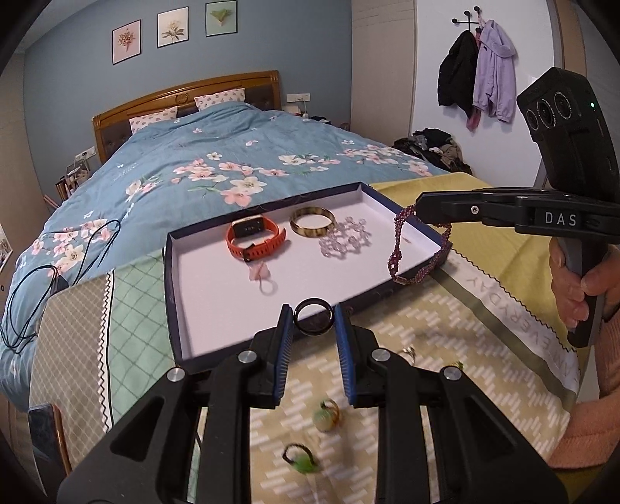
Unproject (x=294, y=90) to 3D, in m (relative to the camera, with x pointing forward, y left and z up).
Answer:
(2.037, 0.184, 1.619)

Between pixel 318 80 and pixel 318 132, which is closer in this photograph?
pixel 318 132

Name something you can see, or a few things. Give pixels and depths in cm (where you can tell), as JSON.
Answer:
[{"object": "garnet bead bracelet", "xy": [403, 248]}, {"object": "black ring", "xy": [313, 316]}, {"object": "patterned cloth", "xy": [446, 333], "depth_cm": 19.1}, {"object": "dark blue tray", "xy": [171, 271], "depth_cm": 22.7}]

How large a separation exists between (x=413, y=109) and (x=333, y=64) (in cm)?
106.0

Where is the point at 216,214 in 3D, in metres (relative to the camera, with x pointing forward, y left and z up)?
(0.473, 0.203, 0.074)

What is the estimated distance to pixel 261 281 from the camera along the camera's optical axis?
24.6 cm

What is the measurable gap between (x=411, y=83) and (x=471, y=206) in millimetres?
2151

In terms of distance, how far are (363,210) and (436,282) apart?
163mm

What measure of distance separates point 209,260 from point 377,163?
2.344 ft

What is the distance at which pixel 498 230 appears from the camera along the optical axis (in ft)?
1.053

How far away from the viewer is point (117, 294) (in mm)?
222

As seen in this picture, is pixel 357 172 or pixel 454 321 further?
pixel 357 172

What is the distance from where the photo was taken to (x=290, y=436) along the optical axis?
129 millimetres

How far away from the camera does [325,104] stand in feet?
7.460

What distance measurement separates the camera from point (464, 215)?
12.6 centimetres

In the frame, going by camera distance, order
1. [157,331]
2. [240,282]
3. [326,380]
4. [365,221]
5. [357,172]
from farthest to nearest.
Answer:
[357,172] > [365,221] > [240,282] > [157,331] > [326,380]

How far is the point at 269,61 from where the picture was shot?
1733mm

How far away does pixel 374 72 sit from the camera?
72.63 inches
